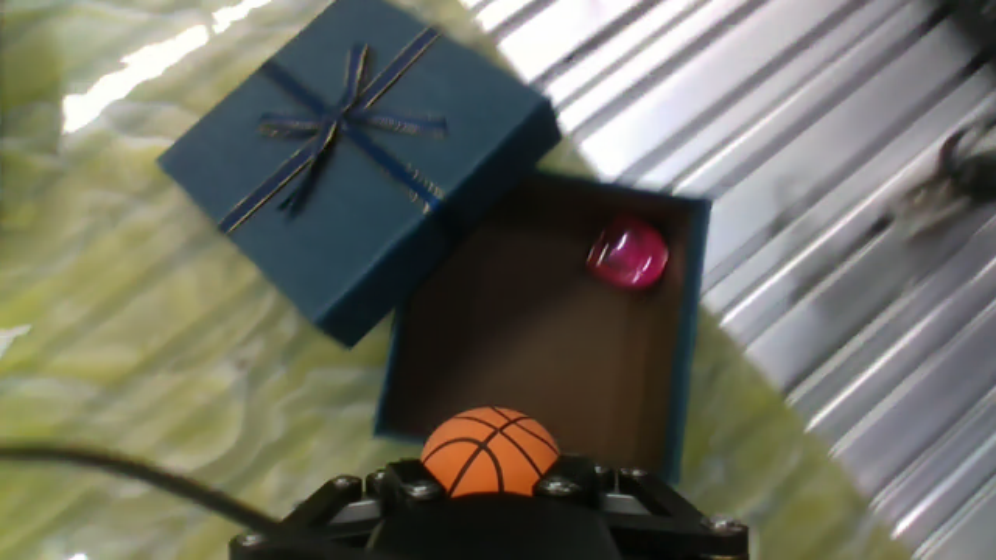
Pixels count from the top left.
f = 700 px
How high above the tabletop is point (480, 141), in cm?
9.5 cm.

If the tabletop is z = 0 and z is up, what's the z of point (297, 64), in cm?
4.3 cm.

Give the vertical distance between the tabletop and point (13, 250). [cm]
0.0 cm.

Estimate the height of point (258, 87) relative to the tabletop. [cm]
3.9 cm.

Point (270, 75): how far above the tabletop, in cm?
4.0 cm.

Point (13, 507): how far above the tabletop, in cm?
0.0 cm.

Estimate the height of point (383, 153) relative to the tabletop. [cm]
7.9 cm.

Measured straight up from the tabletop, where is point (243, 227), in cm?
6.7 cm.

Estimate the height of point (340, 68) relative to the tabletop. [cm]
5.4 cm.

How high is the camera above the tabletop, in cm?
40.1 cm.

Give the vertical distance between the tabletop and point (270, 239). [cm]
7.5 cm.

